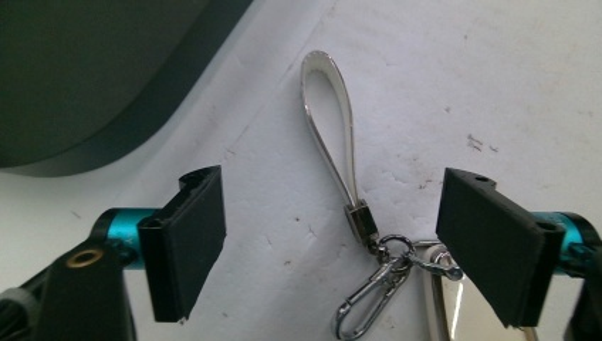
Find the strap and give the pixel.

(331, 121)

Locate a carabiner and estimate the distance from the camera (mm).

(369, 299), 141 mm

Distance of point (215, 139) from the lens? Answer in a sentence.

It's roughly 156 mm from the lens.

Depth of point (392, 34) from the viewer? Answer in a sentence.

That's 164 mm.

